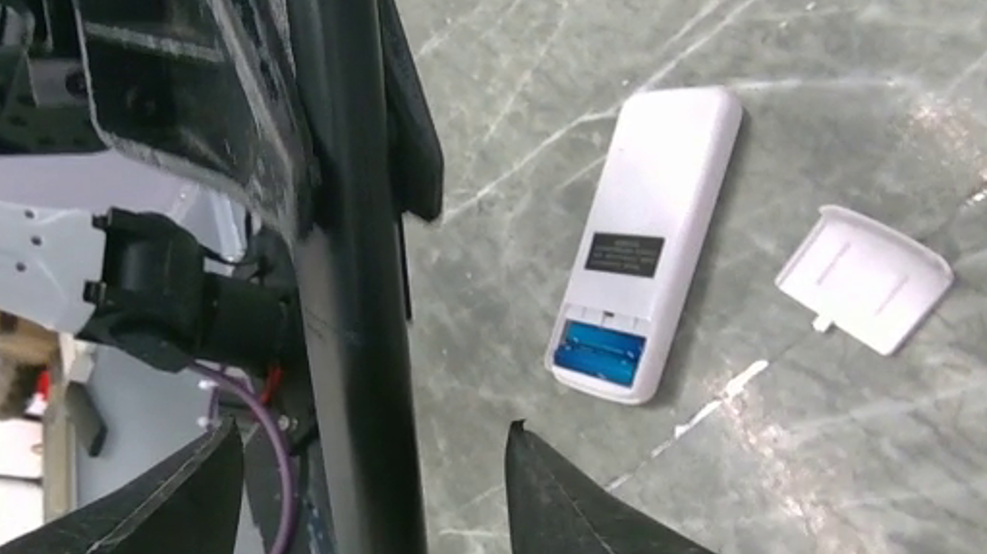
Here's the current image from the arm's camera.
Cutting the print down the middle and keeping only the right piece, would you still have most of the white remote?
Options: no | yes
yes
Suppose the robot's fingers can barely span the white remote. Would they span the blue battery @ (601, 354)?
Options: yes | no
yes
